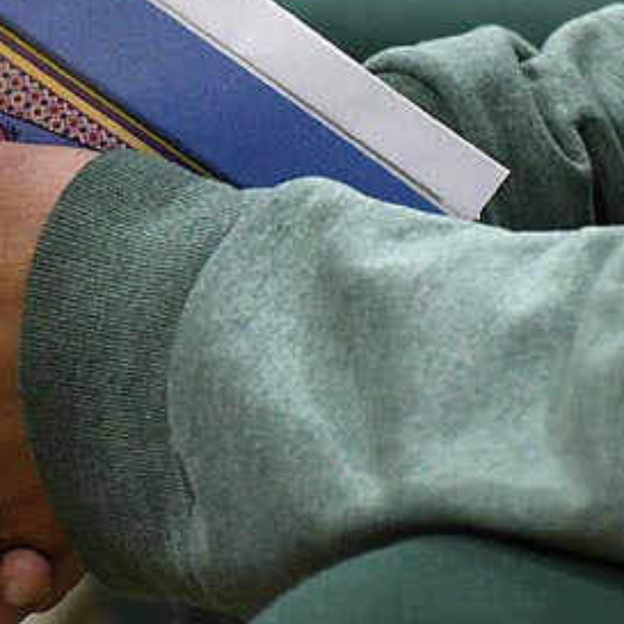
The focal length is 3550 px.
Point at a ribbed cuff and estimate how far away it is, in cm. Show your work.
Position in the image: (115, 360)
Edge pixels: (106, 579), (129, 154)
Size in the image = √((129 − 106)² + (579 − 154)²) = 426 px
Physical size ≈ 11.0 cm
Depth = focal length × physical size / size in the image = 3550 × 11.0 / 426 = 91.7 cm
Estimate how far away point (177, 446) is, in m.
0.895
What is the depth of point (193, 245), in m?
0.907
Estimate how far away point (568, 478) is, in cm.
83.4
